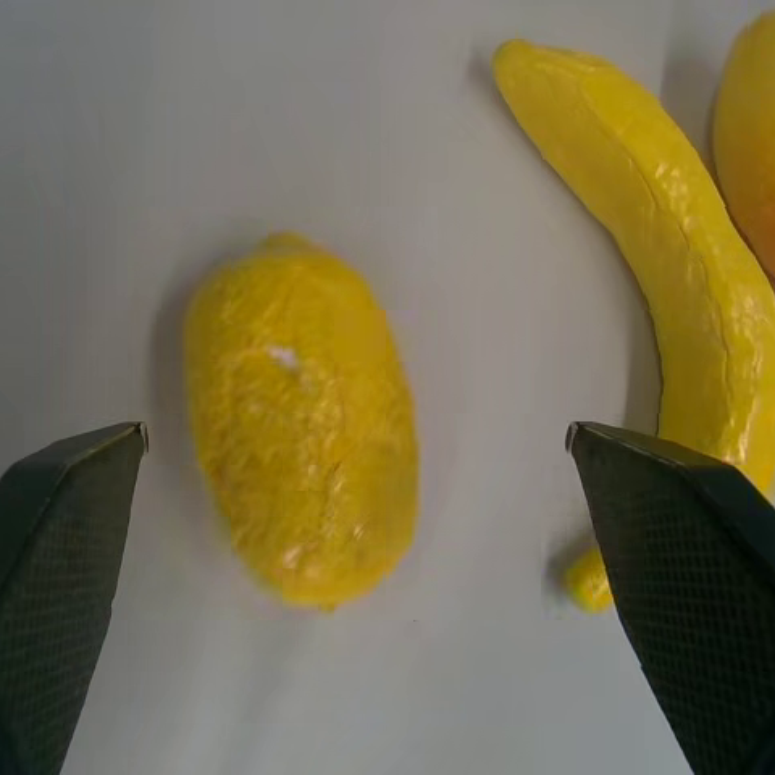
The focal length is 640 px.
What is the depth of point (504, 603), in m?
0.160
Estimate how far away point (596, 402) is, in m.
0.188
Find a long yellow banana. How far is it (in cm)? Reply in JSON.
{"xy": [601, 129], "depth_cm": 16.9}
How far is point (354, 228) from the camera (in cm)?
16.8
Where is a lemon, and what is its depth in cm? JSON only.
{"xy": [304, 431], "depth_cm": 11.5}
